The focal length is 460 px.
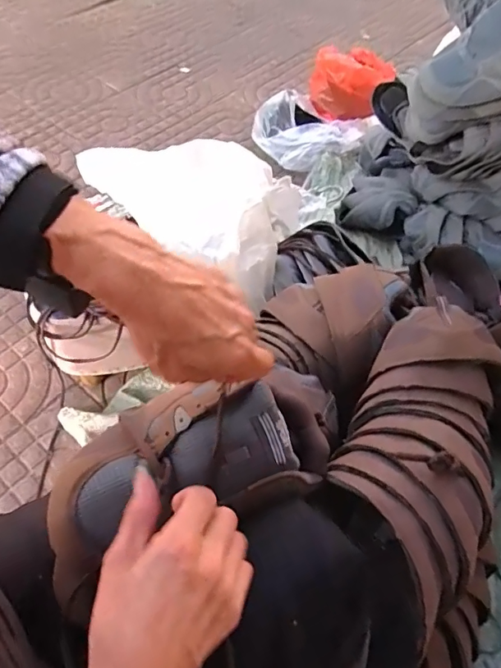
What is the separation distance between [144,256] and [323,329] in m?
0.334

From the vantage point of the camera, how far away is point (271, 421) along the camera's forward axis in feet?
1.177

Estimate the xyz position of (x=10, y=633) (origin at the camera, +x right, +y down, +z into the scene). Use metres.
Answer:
(-0.172, 0.214, 0.329)

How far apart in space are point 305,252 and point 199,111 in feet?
3.305

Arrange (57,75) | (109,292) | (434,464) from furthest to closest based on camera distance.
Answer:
(57,75)
(434,464)
(109,292)

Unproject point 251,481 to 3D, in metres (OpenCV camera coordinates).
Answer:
(0.001, 0.113, 0.352)

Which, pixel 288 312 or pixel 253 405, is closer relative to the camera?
pixel 253 405

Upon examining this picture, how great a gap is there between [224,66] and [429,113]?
0.971 metres

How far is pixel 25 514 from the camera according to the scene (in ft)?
1.279

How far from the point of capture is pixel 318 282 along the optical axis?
1.926ft

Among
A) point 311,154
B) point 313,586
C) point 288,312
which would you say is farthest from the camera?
point 311,154

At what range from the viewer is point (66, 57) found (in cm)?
160.0

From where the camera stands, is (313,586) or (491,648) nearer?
(313,586)

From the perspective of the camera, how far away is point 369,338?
53.6 cm

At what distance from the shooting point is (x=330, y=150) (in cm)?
136.2

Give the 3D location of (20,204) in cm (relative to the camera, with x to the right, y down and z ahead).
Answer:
(-10.8, -6.1, 21.6)

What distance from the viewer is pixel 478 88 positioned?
2.845 feet

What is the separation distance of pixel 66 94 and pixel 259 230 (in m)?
1.185

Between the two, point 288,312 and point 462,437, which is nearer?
point 462,437

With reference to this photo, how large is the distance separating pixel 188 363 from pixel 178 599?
0.423ft

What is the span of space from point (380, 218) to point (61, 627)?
105.0cm

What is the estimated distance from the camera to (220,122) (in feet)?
4.875

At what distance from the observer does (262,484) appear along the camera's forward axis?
35.3 centimetres
